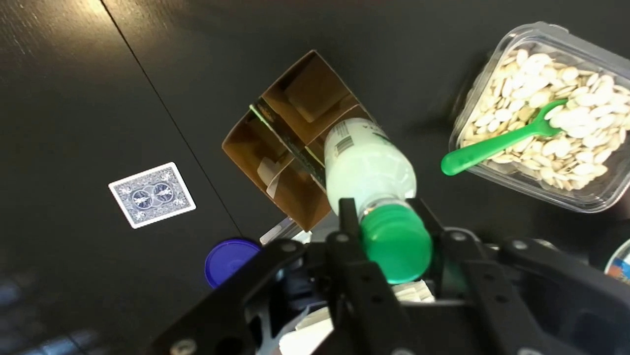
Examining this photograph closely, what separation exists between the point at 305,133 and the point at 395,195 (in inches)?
6.53

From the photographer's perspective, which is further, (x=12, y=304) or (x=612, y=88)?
(x=12, y=304)

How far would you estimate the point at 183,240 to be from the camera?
474 millimetres

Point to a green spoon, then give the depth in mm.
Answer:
(497, 145), 348 mm

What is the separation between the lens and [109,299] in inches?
20.12

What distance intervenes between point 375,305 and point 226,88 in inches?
14.31

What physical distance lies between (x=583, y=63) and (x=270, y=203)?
35.4cm

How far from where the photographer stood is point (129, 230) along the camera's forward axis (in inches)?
18.52

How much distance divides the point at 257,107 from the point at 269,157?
125 mm

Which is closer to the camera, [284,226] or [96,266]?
[284,226]

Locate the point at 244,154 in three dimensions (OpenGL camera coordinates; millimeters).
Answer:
(-67, 24, -332)

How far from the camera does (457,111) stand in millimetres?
405

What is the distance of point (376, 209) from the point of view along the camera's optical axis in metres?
0.148

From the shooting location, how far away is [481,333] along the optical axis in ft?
0.275

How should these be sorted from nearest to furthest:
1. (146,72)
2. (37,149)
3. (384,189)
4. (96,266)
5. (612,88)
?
(384,189)
(612,88)
(146,72)
(37,149)
(96,266)

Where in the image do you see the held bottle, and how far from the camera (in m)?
(369, 162), 0.197 m

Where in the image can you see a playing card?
(152, 195)

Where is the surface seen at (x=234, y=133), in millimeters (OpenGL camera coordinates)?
(-72, 40, -311)

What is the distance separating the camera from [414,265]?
5.38 inches

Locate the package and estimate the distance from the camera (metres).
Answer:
(315, 89), 0.398 metres

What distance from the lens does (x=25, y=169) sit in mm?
444
